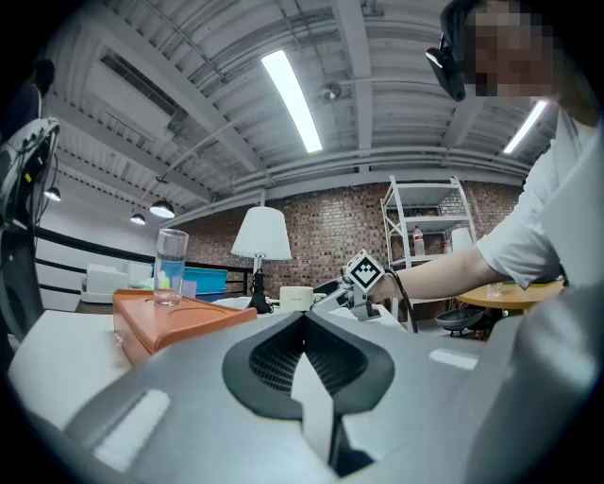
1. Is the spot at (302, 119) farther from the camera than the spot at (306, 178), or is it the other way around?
The spot at (306, 178).
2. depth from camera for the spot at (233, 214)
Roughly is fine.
About 309 centimetres.
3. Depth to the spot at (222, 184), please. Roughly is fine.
Around 320 centimetres.
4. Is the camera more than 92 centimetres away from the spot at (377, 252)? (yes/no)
Yes
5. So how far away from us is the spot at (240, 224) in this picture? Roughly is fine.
Somewhere near 294 centimetres.
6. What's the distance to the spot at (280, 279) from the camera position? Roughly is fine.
Looks like 240 centimetres.
